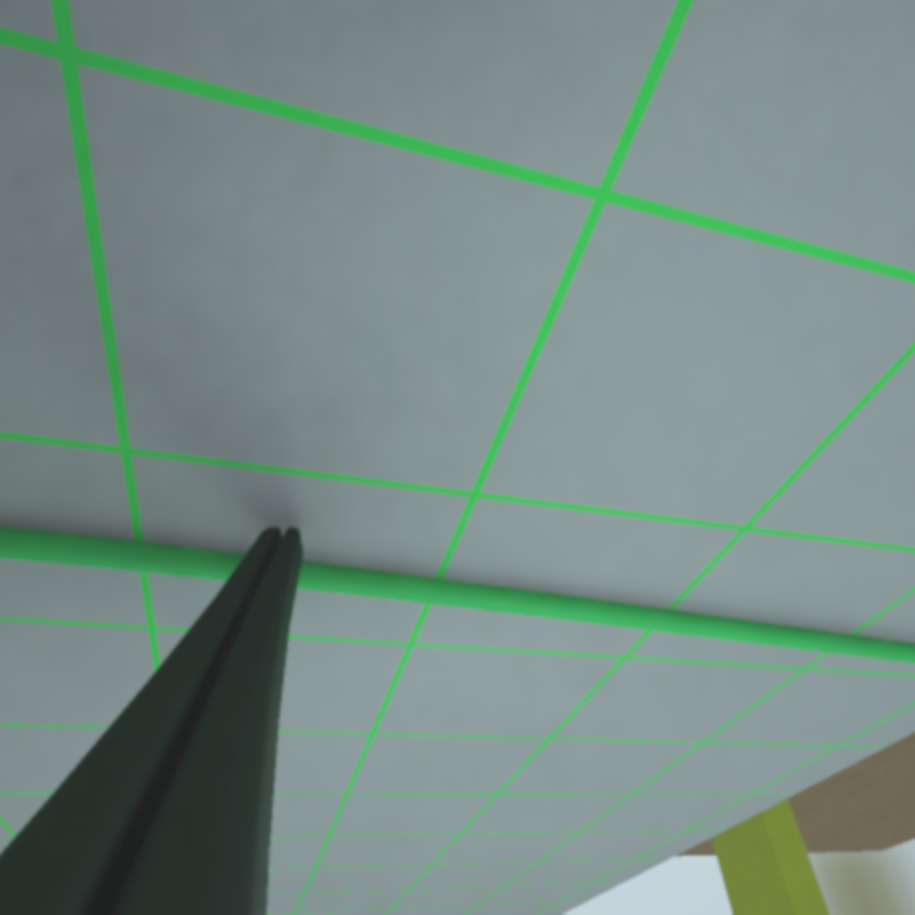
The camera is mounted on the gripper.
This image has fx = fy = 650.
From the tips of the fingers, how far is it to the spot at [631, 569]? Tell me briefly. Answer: Something like 6.2 centimeters.
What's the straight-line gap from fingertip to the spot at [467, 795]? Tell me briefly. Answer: Around 15.2 centimeters, I'd say.
